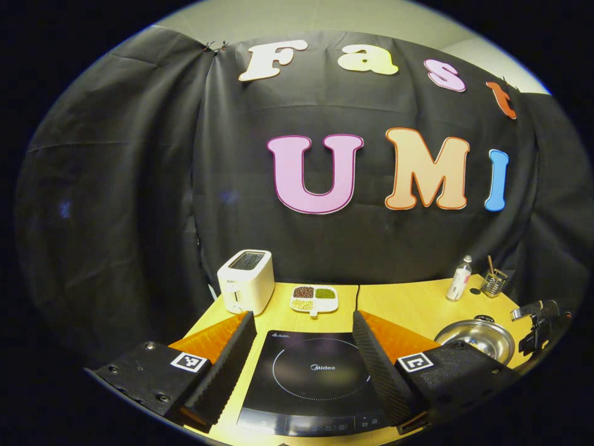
Give me the depth of the spot at pixel (312, 139).
A: 87.7 cm B: 42.3 cm C: 60.9 cm D: 126.4 cm
-> C
in the picture how much farther away the spot at pixel (277, 273) is than the spot at pixel (357, 303)
A: 16.2 cm B: 8.1 cm
-> A
Checking: how far is the spot at pixel (258, 141) from my camera right now?
A: 127.8 cm B: 64.9 cm C: 251.8 cm D: 32.9 cm
-> B
What is the depth value of the spot at pixel (344, 339)?
A: 65.6 cm B: 110.4 cm C: 39.0 cm
-> C
How far back from the lens is the spot at pixel (341, 369)?
A: 29.5 cm B: 90.0 cm C: 51.5 cm
-> A
